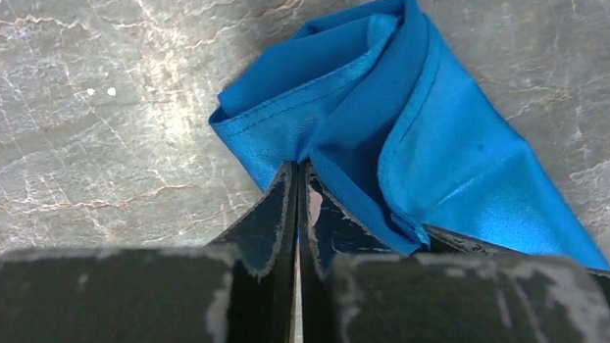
Question: aligned with the blue napkin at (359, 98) within 2 cm?
Answer: nope

